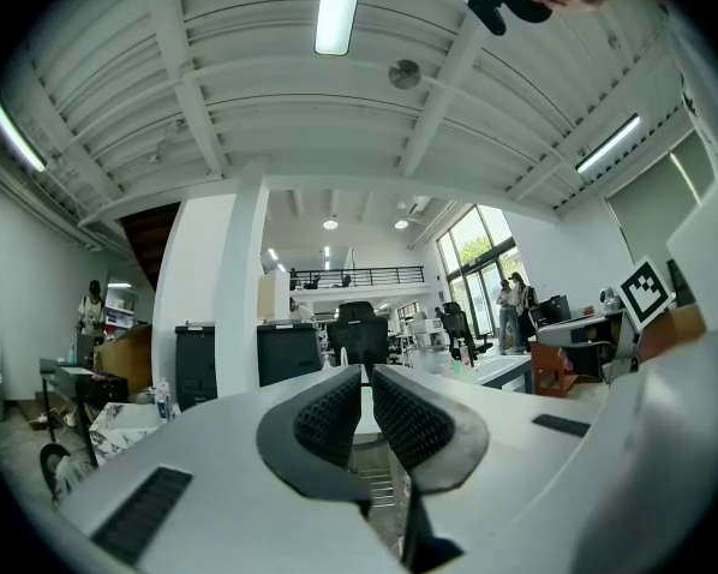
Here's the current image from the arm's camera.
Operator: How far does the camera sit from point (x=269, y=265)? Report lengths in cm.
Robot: 717.8 cm.
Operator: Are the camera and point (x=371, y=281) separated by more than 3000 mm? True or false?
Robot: true
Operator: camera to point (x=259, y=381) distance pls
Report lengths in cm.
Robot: About 125.1 cm from the camera.
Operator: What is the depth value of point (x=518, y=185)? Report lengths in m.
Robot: Its depth is about 1.979 m.
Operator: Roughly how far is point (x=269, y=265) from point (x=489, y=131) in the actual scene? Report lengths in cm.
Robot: 786.1 cm
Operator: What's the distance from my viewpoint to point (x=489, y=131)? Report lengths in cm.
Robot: It's roughly 127.9 cm from the lens.
